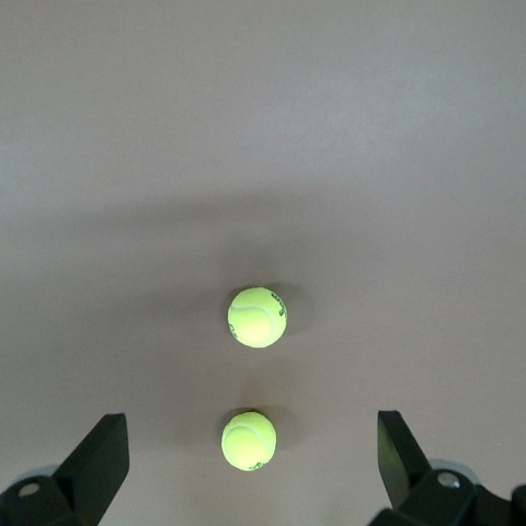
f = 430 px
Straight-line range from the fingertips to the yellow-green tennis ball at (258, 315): 30 cm.
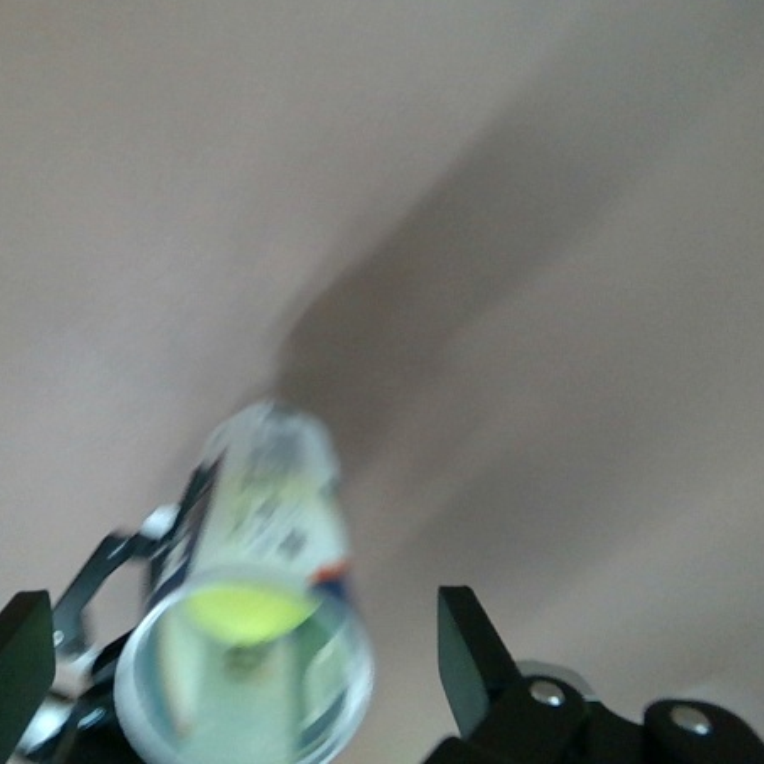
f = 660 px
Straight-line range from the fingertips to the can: 14 cm.
